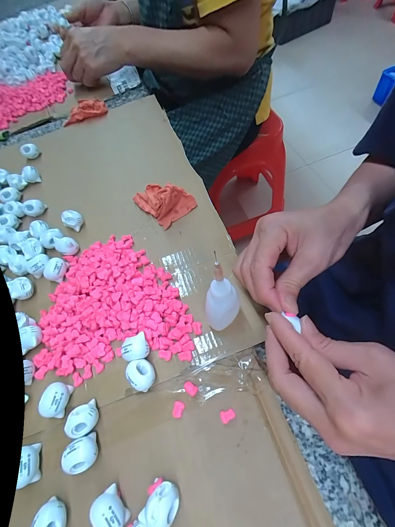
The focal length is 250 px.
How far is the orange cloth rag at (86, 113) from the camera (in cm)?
44.4
